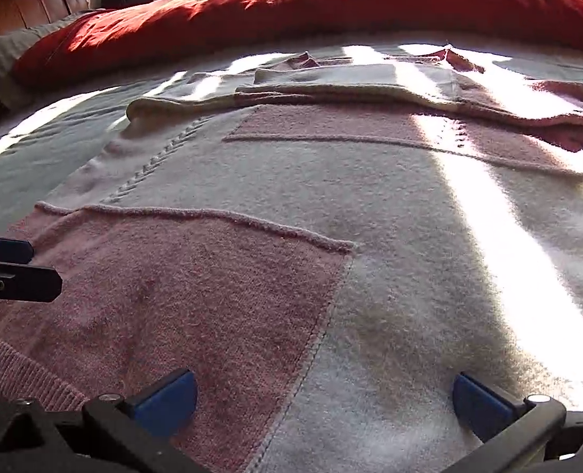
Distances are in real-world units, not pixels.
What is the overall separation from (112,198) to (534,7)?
762 millimetres

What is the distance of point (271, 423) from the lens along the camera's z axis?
0.132 meters

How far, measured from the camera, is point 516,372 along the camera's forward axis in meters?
0.126

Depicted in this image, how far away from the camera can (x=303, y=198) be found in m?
0.229

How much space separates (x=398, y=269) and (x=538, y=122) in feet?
0.644

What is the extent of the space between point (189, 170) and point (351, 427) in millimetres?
224

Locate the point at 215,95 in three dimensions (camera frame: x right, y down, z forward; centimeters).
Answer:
(-8.3, -15.3, 40.6)

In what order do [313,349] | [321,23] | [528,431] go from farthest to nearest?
[321,23] > [313,349] > [528,431]

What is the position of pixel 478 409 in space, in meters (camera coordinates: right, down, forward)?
(0.057, 0.052, 0.104)

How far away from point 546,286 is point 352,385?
100 millimetres

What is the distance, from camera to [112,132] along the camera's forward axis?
0.445 m

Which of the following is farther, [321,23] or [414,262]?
[321,23]

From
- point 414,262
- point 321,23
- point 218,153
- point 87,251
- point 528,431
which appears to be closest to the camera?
point 528,431

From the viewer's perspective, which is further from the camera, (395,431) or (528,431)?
(395,431)

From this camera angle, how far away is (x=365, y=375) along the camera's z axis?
0.141 meters

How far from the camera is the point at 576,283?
0.487ft

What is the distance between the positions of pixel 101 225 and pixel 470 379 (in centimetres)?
24.6

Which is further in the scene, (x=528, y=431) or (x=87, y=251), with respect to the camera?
(x=87, y=251)

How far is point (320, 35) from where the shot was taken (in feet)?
2.329

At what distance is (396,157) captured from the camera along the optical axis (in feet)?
0.812

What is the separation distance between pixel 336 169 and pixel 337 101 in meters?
0.121

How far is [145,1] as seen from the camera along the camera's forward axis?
1.750 m

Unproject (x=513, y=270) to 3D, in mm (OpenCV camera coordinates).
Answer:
(103, 14, 163)
